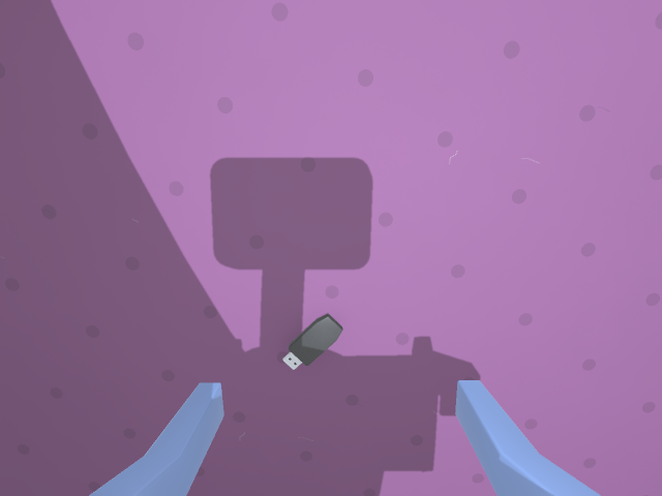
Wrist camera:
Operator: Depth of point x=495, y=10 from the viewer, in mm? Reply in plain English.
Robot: The camera is separated from point x=495, y=10 by 133 millimeters.
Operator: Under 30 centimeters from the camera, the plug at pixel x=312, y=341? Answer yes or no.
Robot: yes
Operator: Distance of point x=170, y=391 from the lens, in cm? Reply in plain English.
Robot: Along the camera's viewing axis, point x=170, y=391 is 17.2 centimeters out.
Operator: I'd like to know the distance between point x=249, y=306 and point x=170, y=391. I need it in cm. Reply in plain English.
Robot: A straight line from point x=249, y=306 to point x=170, y=391 would be 6.5 centimeters long.
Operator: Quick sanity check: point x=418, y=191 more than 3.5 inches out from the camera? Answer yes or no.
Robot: yes
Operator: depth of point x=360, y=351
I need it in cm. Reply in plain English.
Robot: The distance between the lens and point x=360, y=351 is 16.6 centimeters.
